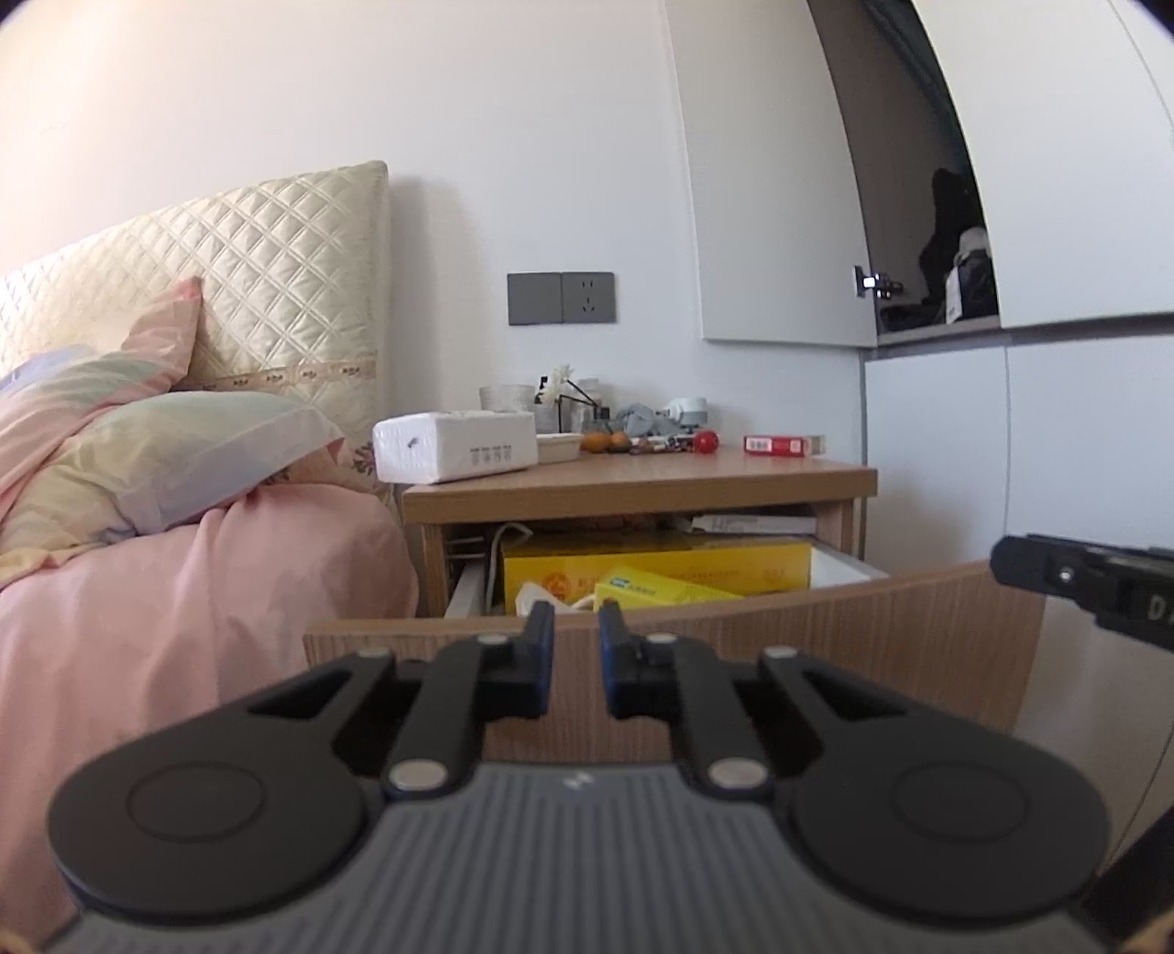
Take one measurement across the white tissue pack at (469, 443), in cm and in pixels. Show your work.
Real size ≈ 15.7 cm
Edge pixels: (374, 453), (535, 437)
Size in pixels = sqrt((535 - 374)^2 + (453 - 437)^2) = 162 px
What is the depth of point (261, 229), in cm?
63.6
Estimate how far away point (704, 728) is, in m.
0.071
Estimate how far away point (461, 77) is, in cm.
75.4
